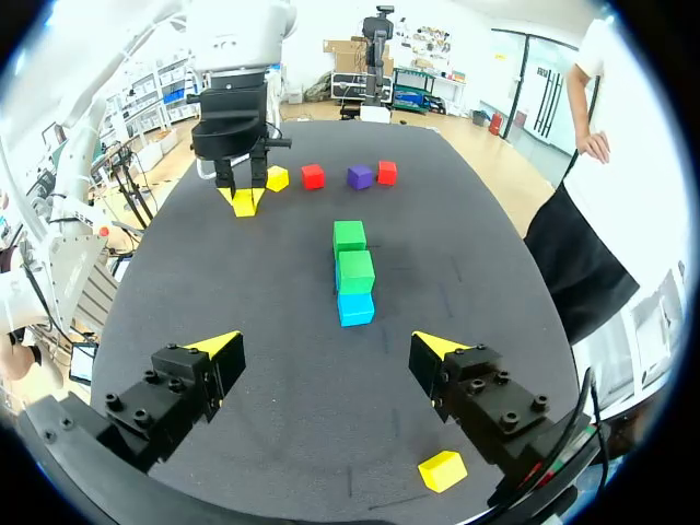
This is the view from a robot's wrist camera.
Operator: Dragging both straight at the camera, does the purple cube near 361,175 reach it before the green cube near 356,270?
Robot: no
Operator: With two side-by-side cameras at this spot, which would have the bigger pixel offset between views: the green cube near 356,270 or the purple cube near 361,175?
Robot: the green cube
